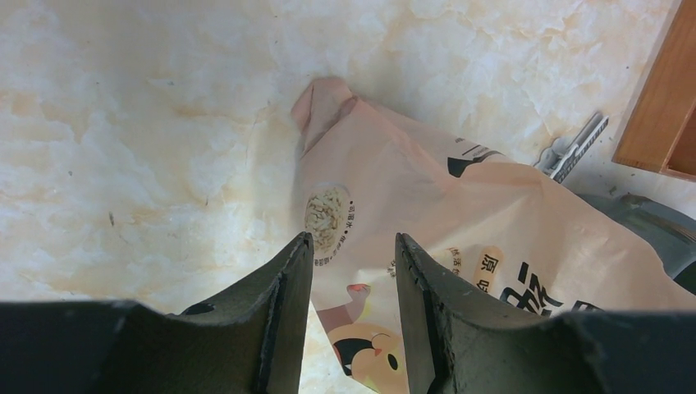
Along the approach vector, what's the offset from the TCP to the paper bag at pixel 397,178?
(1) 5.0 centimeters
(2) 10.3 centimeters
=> (1)
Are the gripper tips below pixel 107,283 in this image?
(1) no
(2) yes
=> (1)
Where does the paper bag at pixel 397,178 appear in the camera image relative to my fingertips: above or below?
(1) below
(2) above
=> (2)
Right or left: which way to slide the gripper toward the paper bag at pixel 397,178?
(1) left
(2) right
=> (2)
